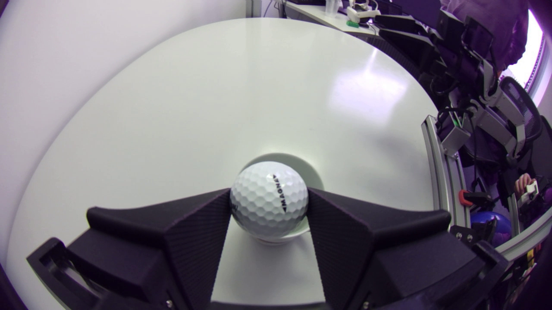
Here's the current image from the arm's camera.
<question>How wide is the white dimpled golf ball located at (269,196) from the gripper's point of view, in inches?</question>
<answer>1.9 inches</answer>
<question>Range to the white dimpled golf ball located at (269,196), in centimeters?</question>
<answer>10.9 centimeters</answer>
